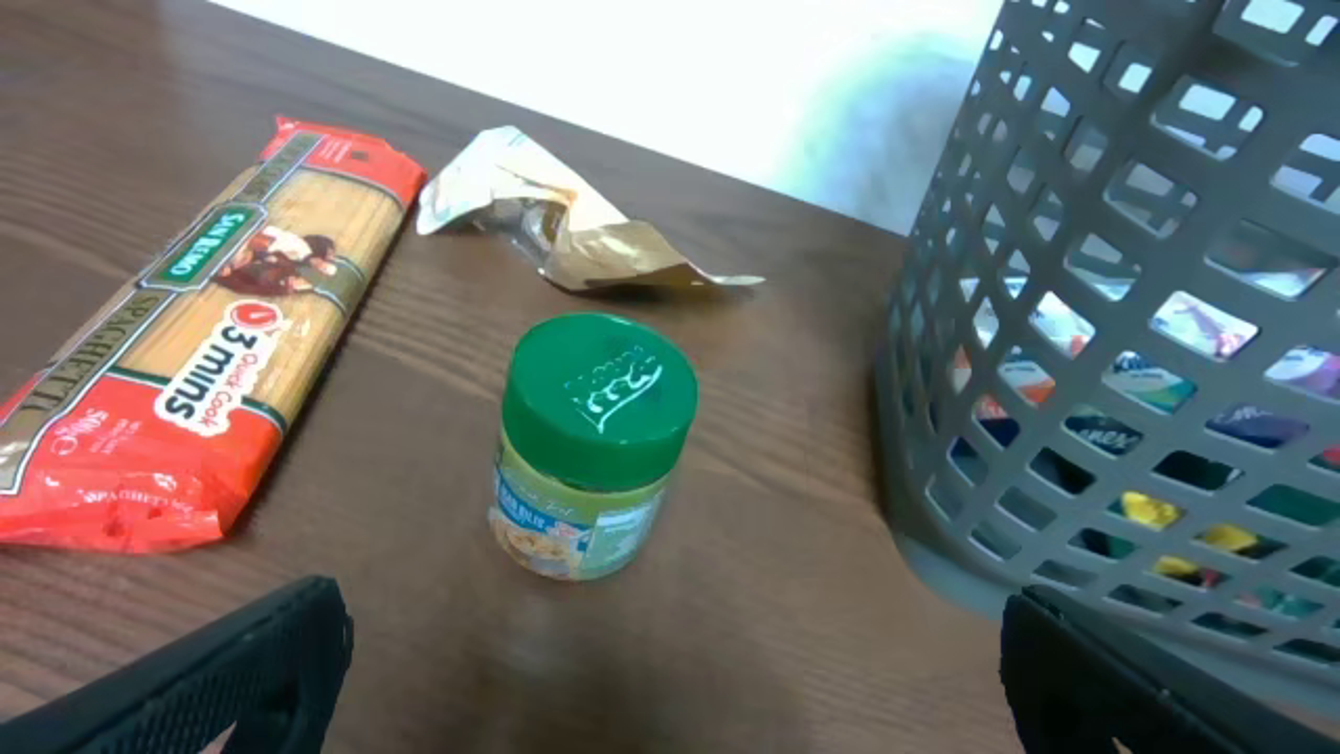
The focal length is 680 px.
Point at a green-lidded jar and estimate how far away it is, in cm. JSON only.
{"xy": [601, 384], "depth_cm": 22.8}
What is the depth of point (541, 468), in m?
0.219
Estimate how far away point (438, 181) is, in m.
0.420
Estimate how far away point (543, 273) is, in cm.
41.5
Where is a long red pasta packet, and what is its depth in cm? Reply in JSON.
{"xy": [147, 422], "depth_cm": 23.3}
